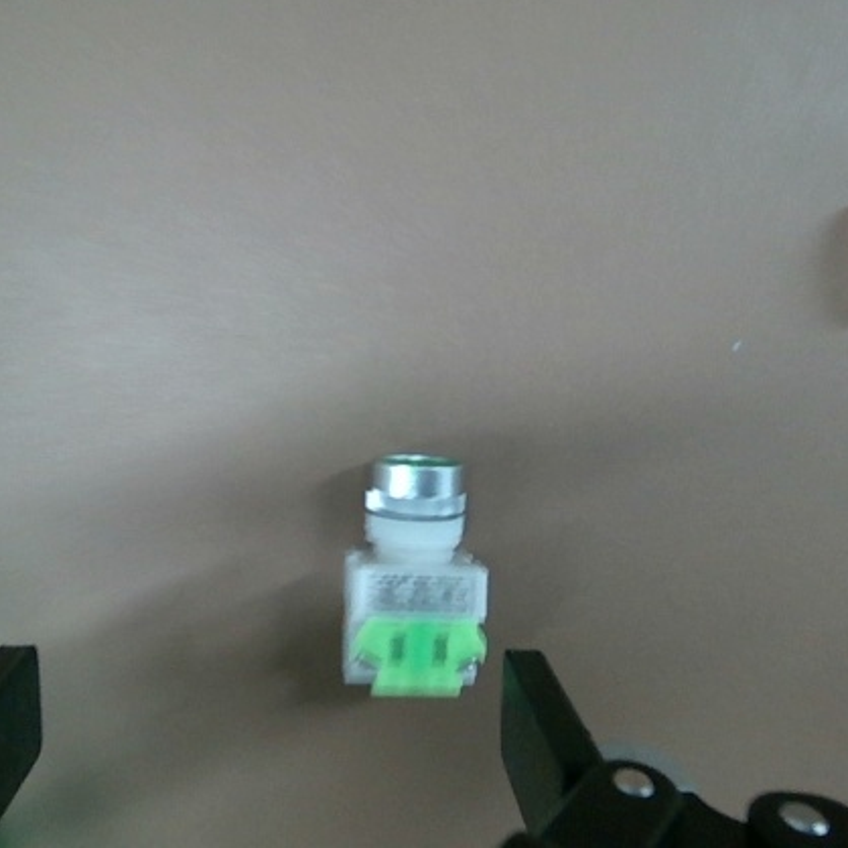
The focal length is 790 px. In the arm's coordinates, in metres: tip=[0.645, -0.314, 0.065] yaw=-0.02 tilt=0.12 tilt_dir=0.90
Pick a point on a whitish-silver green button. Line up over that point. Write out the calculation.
Whitish-silver green button: at (412, 593)
Spot straight below the gripper: (271, 571)
Error right in the image ≈ 0.037 m
Error up in the image ≈ 0.003 m
Image right, in the arm's axes = (cos(yaw), sin(yaw)) = (cos(-0.02), sin(-0.02)) = (1.000, -0.020)
Image up, in the arm's axes = (-sin(yaw), cos(yaw)) = (0.020, 1.000)
Move = error right · image right + error up · image up = 0.037 · (1.000, -0.020) + 0.003 · (0.020, 1.000) = (0.037, 0.002) m
New position = tip + move = (0.645, -0.314) + (0.037, 0.002) = (0.682, -0.312) m
Distance to move = √(0.037² + 0.002²) = 0.037 m
Lined up before moving (within 0.02 m)? 0.037 ≥ 0.02, so no
